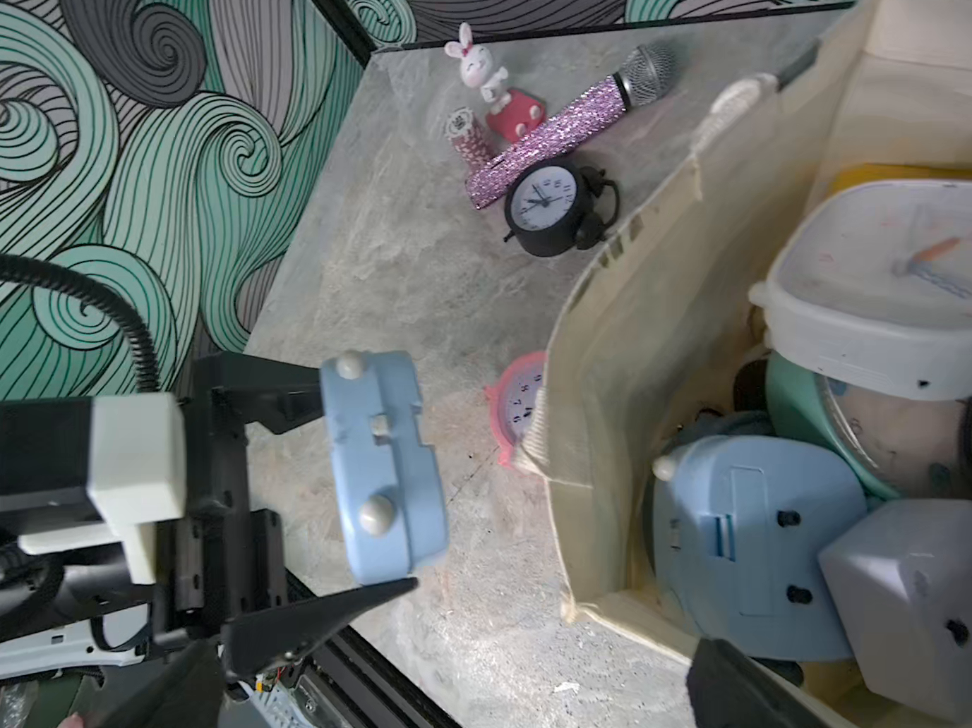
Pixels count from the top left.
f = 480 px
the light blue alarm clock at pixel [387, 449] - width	1.6 inches
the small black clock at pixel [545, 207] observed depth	19.6 inches
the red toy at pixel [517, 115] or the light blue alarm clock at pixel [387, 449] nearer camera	the light blue alarm clock
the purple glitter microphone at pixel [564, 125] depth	20.4 inches
